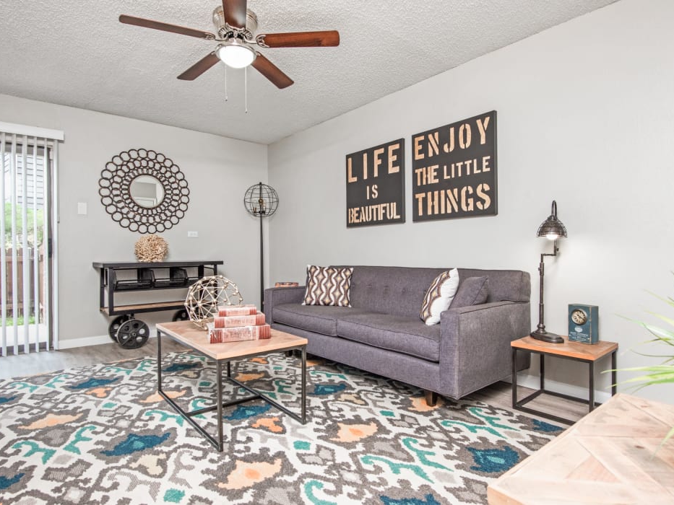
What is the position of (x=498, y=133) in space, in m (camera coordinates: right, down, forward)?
(1.23, -0.91, 3.07)

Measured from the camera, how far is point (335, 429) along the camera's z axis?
217 cm

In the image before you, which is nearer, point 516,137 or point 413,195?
point 516,137

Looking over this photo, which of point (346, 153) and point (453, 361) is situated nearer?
point (453, 361)

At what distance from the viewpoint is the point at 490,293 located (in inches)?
114

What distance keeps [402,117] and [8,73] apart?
3.46 metres

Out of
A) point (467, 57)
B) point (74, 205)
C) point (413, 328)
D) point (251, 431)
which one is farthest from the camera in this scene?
point (74, 205)

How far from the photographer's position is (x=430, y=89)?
11.6 ft

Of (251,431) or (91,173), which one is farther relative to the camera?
(91,173)

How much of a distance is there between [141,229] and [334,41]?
3383mm

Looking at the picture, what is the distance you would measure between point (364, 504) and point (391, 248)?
8.61 ft

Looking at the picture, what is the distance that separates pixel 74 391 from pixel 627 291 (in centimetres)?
370

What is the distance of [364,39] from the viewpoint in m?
2.87

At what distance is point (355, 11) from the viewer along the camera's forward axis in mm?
2549

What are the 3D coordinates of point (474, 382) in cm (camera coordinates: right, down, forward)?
(83, 78, 241)

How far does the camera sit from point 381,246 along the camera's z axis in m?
4.03

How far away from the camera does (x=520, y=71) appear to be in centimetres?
293

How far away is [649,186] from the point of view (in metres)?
2.37

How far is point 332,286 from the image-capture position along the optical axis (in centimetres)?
381

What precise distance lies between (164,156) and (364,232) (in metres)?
2.61

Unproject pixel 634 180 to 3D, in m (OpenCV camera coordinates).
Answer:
(1.79, -0.43, 2.43)

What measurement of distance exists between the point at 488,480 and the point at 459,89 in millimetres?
2849

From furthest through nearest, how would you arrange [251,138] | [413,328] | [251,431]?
1. [251,138]
2. [413,328]
3. [251,431]
